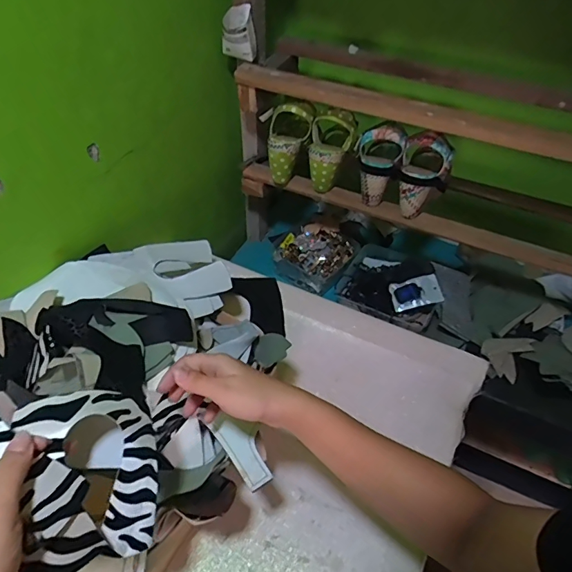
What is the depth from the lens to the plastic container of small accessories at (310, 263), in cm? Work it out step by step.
Opposite edges: (277, 235), (338, 278)
True size across the line of sight: about 17.1 cm
Size in pixels = sqrt((338 - 277)^2 + (278 - 235)^2) = 75 px
Focal length: about 450 px
Depth = focal length * true size / size in pixels = 450 * 17.1 / 75 = 102.6 cm
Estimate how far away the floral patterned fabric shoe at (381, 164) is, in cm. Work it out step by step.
Opposite edges: (398, 124), (363, 201)
True size across the line of sight: about 15.2 cm
Size in pixels = sqrt((398 - 363)^2 + (201 - 124)^2) = 85 px
Depth = focal length * true size / size in pixels = 450 * 15.2 / 85 = 80.5 cm
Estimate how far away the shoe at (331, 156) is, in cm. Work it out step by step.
Opposite edges: (348, 120), (315, 191)
True size across the line of sight: about 14.5 cm
Size in pixels = sqrt((348 - 315)^2 + (191 - 120)^2) = 78 px
Depth = focal length * true size / size in pixels = 450 * 14.5 / 78 = 83.7 cm
